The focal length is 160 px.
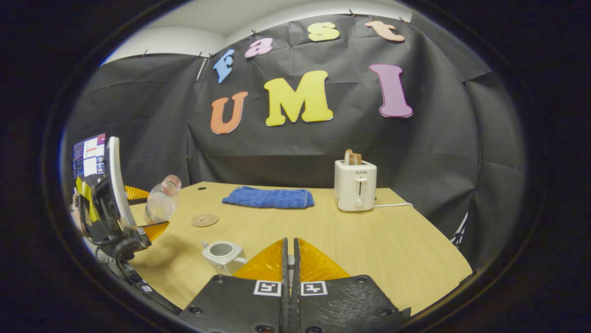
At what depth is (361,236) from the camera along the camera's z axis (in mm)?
313

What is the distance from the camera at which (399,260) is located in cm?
19.5

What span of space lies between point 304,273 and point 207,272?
245 millimetres

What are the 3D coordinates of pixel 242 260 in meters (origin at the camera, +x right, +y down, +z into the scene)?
(-0.082, 0.164, 0.187)

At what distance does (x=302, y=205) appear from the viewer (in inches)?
20.14

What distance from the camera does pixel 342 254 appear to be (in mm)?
257

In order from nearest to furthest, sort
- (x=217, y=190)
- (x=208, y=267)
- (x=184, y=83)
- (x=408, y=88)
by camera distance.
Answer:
(x=208, y=267), (x=408, y=88), (x=217, y=190), (x=184, y=83)

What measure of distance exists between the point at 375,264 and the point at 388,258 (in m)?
0.035

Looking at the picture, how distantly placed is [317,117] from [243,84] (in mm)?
571

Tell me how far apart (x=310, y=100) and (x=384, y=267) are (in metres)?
0.741

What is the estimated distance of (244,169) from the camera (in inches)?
33.05

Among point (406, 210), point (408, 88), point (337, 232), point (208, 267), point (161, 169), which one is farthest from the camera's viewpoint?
point (161, 169)

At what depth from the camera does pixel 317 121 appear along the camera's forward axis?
668mm

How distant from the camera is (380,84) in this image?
49.3 cm

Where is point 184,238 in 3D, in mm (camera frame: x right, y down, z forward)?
(-290, 211, 282)

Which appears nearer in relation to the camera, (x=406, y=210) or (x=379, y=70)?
(x=406, y=210)

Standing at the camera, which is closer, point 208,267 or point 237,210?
point 208,267

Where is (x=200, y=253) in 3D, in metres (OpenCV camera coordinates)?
(-0.210, 0.215, 0.240)

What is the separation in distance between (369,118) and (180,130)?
1235mm

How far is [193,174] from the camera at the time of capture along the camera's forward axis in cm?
100.1

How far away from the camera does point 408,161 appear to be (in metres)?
0.542

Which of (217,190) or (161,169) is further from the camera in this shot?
(161,169)

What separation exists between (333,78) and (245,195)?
71.1cm
